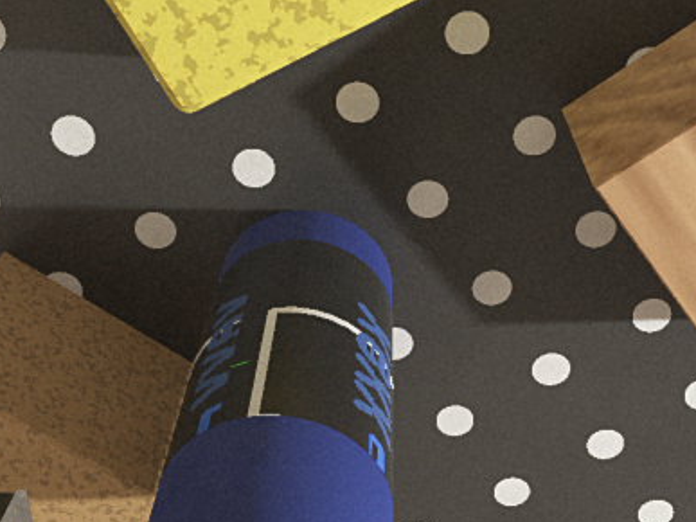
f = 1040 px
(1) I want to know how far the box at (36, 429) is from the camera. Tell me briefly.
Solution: In this image, the depth of the box at (36, 429) is roughly 22.2 cm.
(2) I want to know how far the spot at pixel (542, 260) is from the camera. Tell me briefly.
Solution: In this image, the depth of the spot at pixel (542, 260) is roughly 25.4 cm.
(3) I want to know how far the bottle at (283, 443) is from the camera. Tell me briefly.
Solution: In this image, the depth of the bottle at (283, 443) is roughly 17.5 cm.
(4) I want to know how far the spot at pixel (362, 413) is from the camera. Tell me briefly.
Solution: In this image, the depth of the spot at pixel (362, 413) is roughly 19.2 cm.
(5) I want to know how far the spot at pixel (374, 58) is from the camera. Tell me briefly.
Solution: In this image, the depth of the spot at pixel (374, 58) is roughly 23.1 cm.
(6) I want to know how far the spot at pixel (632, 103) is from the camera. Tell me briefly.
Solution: In this image, the depth of the spot at pixel (632, 103) is roughly 21.4 cm.
